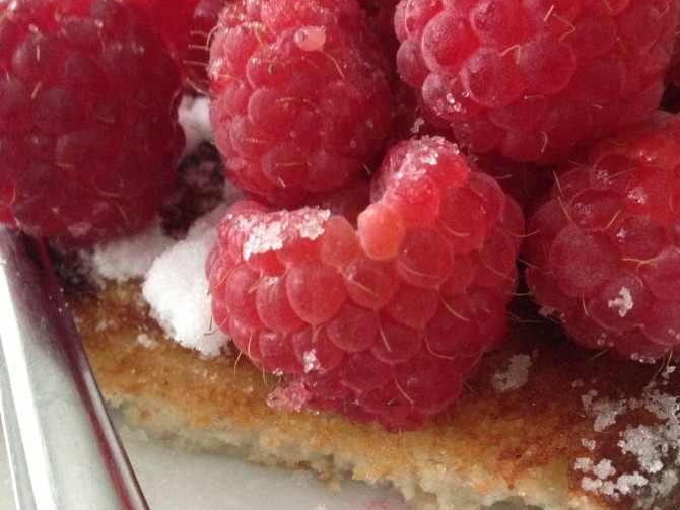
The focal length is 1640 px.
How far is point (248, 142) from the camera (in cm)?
11.8
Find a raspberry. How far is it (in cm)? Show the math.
Pixel: (376, 287)
Edges: (231, 337), (522, 231)
Span in the image = √((522 − 231)² + (337 − 231)²) = 310 px
Actual span ≈ 2.1 cm
Distance = focal length × actual span ÷ span in the image = 1640 × 2.1 ÷ 310 = 11.1 cm
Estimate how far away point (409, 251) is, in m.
0.11
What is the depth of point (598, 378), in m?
0.12
